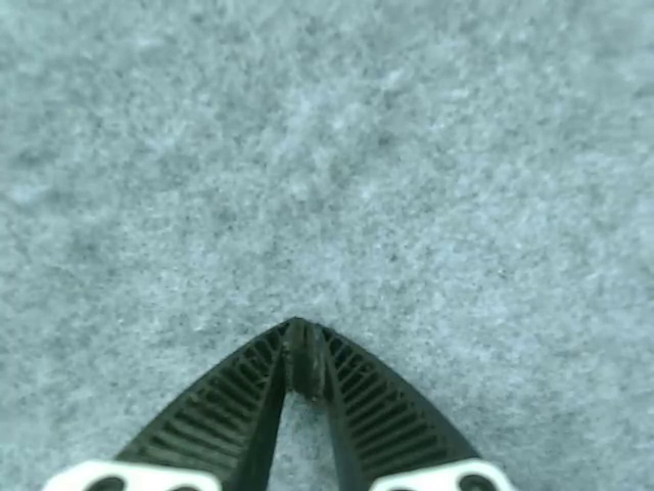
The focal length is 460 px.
how far between the spot at column 595, row 130 and the spot at column 438, row 289
Answer in metres.
=> 0.048 metres or so.
Calculate the distance from the spot at column 464, row 354 to the spot at column 109, row 213. Answer in metres.
=> Around 0.091 metres.
Depth reading at the spot at column 325, row 443 (metres)?
=> 0.118 metres.
Depth estimate for the spot at column 33, row 64, please. Answer in metres.
=> Somewhere near 0.101 metres.
